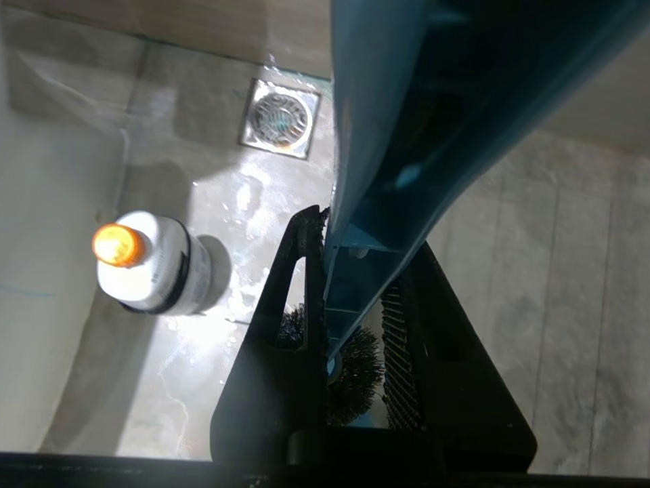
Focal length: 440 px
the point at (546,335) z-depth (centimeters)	57.8
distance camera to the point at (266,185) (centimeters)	60.1
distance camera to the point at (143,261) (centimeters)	32.2
